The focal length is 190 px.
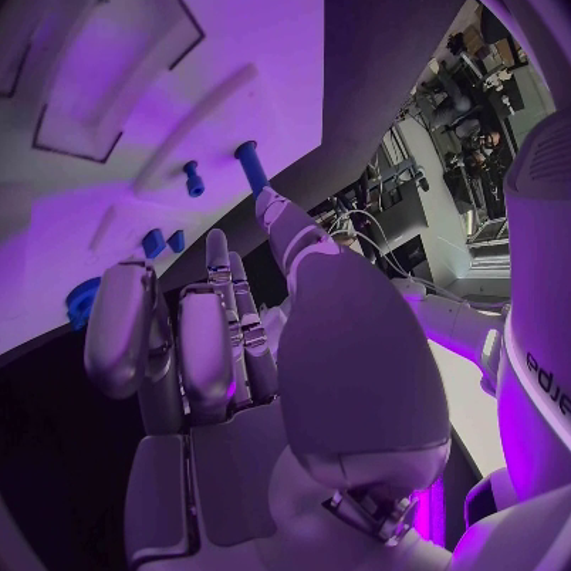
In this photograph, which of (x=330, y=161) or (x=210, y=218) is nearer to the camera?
(x=210, y=218)

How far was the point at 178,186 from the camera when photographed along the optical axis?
138 millimetres

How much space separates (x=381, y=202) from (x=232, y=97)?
147.1 cm

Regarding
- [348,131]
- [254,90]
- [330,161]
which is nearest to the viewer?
[254,90]

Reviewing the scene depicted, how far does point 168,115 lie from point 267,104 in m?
0.072

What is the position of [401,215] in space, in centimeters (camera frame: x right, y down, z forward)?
(87.0, -42.9, 125.1)

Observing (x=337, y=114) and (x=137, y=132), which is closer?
(x=137, y=132)

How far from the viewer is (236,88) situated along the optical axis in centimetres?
9.0

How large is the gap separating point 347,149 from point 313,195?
0.589 ft

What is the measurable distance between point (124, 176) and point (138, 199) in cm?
2.8

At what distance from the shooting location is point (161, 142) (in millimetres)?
93

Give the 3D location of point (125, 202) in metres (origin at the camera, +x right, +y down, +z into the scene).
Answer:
(-0.122, -0.052, 0.112)

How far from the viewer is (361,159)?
40.2 centimetres

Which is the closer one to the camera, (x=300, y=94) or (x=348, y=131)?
(x=300, y=94)

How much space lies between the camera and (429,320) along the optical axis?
1.180 ft

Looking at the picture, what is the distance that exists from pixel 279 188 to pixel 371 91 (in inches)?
7.33

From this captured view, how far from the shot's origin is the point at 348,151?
0.317m

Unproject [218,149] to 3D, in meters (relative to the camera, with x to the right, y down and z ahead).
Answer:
(-0.053, -0.085, 0.130)

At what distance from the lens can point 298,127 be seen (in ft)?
0.562

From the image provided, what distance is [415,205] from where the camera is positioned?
3.940 ft

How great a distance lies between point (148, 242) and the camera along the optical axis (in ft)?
0.536

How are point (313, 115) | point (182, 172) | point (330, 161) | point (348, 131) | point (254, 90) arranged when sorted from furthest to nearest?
1. point (330, 161)
2. point (348, 131)
3. point (313, 115)
4. point (182, 172)
5. point (254, 90)

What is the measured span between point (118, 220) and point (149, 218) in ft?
0.103
